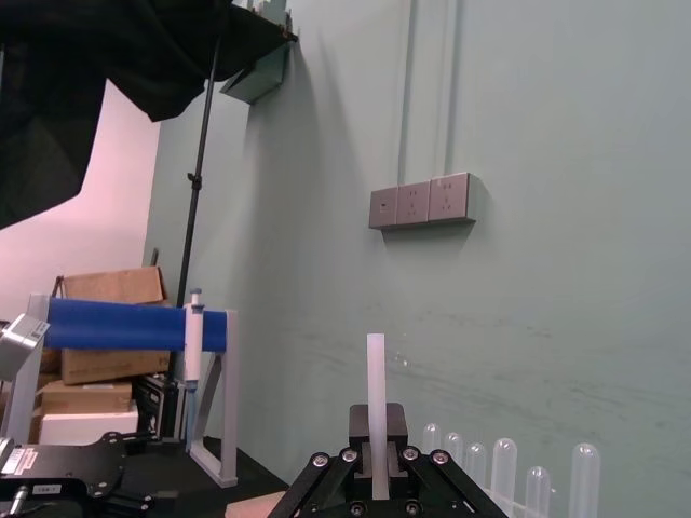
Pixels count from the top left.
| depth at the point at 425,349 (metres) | 0.857 |
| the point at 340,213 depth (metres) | 1.126 |
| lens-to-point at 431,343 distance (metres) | 0.850 |
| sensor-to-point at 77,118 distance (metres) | 1.185 |
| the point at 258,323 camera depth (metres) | 1.382 |
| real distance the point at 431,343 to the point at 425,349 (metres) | 0.017 |
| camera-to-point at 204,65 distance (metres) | 1.255 |
